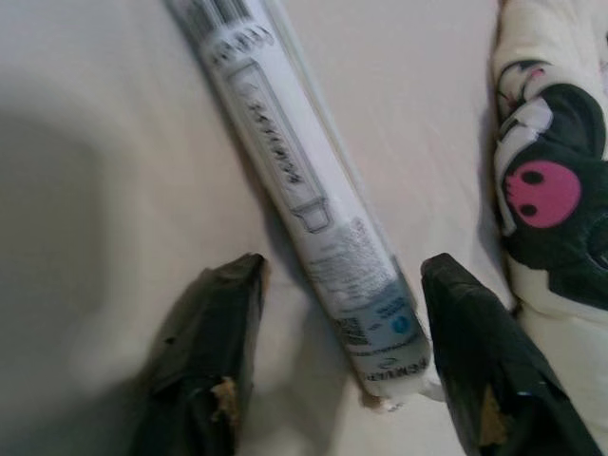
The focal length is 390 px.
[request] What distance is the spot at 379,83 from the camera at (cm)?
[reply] Around 15.2cm
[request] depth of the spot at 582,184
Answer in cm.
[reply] Around 18.5cm
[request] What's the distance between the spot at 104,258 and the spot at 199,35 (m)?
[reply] Around 0.055m
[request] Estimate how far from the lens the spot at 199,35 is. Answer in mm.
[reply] Around 90mm
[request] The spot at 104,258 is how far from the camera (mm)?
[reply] Around 75mm
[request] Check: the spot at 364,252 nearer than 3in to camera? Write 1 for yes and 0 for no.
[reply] 0
